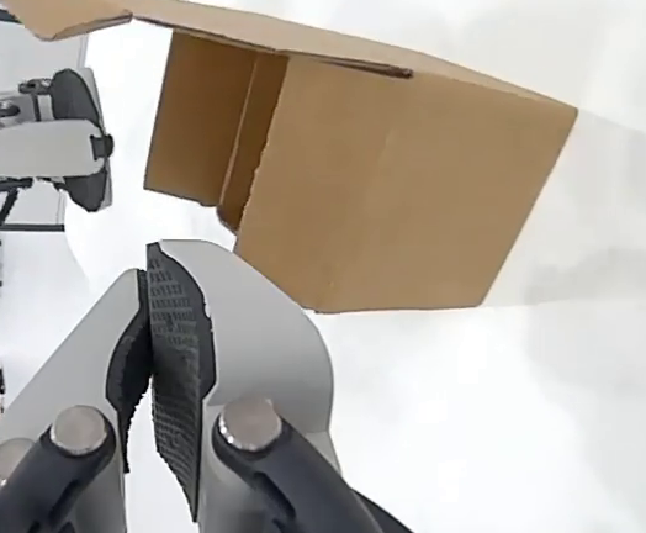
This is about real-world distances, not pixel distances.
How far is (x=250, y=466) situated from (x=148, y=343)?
0.137 feet

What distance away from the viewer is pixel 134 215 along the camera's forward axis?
51.2cm

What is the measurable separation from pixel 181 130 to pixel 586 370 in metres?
0.167

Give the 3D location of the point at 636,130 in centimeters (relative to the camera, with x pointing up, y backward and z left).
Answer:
(4.2, -20.3, -9.5)

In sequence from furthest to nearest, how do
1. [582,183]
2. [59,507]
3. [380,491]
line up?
[380,491] → [582,183] → [59,507]

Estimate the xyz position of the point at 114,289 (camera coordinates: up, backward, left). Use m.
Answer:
(-0.005, -0.112, 0.042)

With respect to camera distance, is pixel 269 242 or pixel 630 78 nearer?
pixel 269 242

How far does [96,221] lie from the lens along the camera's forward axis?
23.39 inches

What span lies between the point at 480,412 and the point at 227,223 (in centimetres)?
12.7

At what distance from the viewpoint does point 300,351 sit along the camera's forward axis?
0.302ft

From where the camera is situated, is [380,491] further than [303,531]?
Yes

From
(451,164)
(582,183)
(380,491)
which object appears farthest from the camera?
(380,491)

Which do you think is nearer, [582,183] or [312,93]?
[312,93]

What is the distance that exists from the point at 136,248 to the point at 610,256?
0.399 meters

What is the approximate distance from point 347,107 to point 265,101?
0.266 feet

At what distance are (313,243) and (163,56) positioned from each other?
352 millimetres

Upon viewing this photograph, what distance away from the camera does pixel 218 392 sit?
8.4cm

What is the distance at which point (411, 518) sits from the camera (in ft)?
0.902

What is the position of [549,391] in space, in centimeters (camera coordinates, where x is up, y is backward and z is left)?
(-4.5, -22.6, -7.8)

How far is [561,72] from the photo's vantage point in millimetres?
222

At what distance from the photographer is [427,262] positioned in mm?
209

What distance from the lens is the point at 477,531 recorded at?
0.812 ft

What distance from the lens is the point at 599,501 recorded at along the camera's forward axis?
0.691 ft
